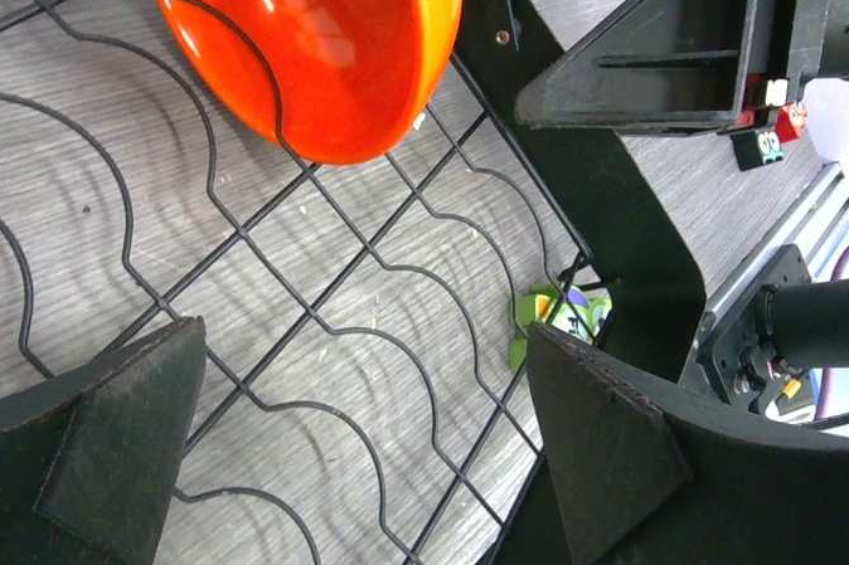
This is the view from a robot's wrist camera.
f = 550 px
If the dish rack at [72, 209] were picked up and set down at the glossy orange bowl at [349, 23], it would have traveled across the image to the right.
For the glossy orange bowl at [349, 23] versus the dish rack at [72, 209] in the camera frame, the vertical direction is up.
